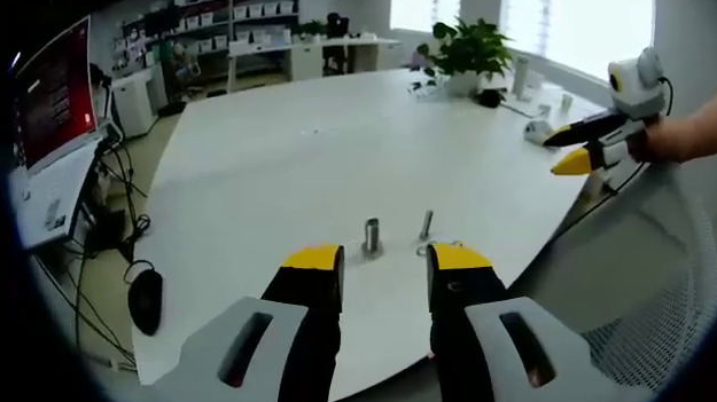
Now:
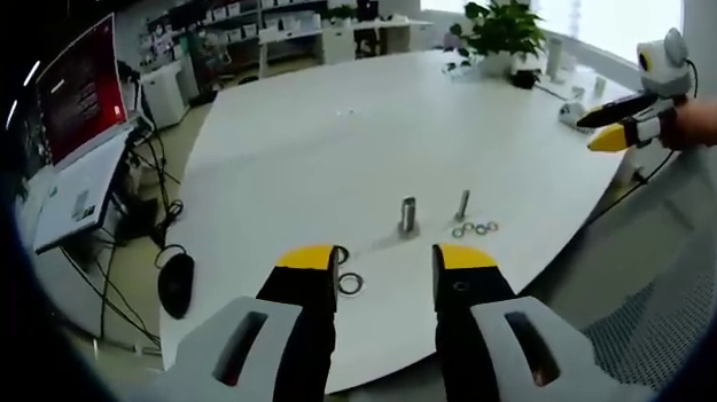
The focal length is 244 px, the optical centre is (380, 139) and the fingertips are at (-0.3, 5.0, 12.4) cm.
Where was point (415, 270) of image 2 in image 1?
[382, 289]
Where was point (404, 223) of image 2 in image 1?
[368, 244]
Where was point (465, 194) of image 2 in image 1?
[428, 214]
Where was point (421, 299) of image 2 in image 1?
[393, 313]
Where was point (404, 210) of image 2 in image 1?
[367, 230]
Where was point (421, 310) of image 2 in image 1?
[393, 324]
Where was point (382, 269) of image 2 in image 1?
[352, 287]
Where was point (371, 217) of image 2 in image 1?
[336, 236]
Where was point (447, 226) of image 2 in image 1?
[412, 245]
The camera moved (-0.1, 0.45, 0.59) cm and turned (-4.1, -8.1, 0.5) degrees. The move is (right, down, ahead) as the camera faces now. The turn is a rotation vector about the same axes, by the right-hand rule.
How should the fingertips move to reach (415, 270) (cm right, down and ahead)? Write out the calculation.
Match in image 1: (382, 289)
Lens distortion: too large to triangulate
Depth ≈ 28.7 cm
Right of the camera ≈ 4.7 cm
Down from the camera ≈ 17.4 cm
Offset = (right, down, depth) − fingertips = (4.7, 17.4, 28.7) − (-0.3, 5.0, 12.4) = (5.0, 12.4, 16.3) cm
Is that point where the fingertips would close? no
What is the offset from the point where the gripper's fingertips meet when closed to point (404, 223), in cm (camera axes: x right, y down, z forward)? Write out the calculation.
Match in image 1: (368, 244)
Lens distortion: small
Without the rotation = (368, 244) rotated by (4.1, 8.1, -0.5) degrees = (403, 224)
Shift in x = 403 − 404 = -1 px, too small to triangulate
Depth ≈ 32.6 cm
Right of the camera ≈ 3.4 cm
Down from the camera ≈ 11.8 cm
Offset = (right, down, depth) − fingertips = (3.4, 11.8, 32.6) − (-0.3, 5.0, 12.4) = (3.7, 6.8, 20.2) cm
Is that point where the fingertips would close? no
